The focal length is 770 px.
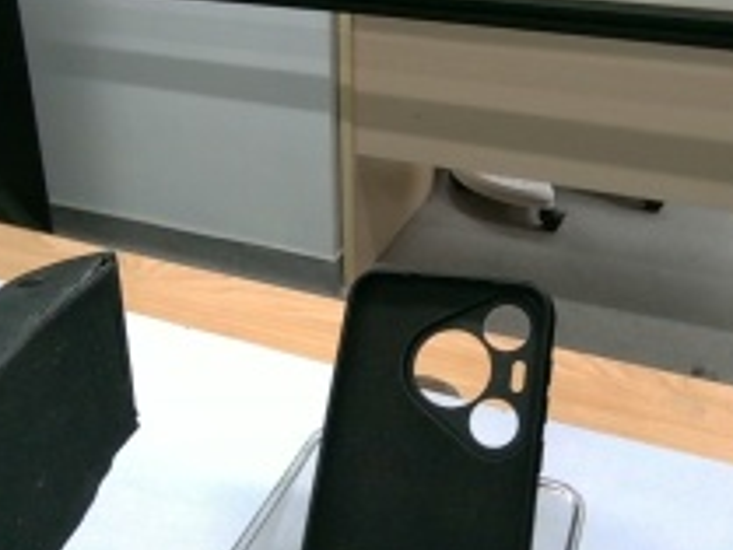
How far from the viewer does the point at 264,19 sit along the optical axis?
58.69 inches

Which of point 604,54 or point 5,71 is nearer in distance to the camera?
point 604,54

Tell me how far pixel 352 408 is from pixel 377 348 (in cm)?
2.4

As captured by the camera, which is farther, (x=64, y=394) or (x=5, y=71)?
(x=5, y=71)

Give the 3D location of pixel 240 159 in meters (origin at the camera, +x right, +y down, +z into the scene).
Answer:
(-0.273, -0.253, 1.664)

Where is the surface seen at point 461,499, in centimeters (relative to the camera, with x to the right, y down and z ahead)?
(3.3, 7.7, 26.5)

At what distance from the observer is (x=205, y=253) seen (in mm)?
1813

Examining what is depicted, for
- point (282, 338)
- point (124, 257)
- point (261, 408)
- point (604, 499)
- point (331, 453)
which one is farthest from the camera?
point (124, 257)

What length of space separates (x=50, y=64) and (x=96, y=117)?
153 mm

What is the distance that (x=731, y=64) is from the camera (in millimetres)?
1213

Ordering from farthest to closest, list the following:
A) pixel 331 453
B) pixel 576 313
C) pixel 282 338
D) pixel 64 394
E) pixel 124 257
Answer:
pixel 576 313 → pixel 124 257 → pixel 282 338 → pixel 331 453 → pixel 64 394

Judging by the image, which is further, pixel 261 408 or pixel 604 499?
pixel 261 408

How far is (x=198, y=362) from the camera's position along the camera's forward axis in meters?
0.447

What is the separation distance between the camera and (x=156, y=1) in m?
1.561

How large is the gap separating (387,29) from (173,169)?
617 millimetres

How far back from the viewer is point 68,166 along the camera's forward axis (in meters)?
1.855

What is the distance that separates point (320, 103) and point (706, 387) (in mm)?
1194

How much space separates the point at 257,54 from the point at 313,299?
1.103 metres

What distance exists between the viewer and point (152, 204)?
1818 millimetres

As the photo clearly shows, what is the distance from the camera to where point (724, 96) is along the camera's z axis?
1243 millimetres

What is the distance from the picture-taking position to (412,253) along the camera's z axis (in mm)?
1890

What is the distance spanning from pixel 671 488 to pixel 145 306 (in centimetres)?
35.4

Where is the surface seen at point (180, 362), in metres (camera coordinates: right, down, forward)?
(-0.106, 0.050, 0.447)
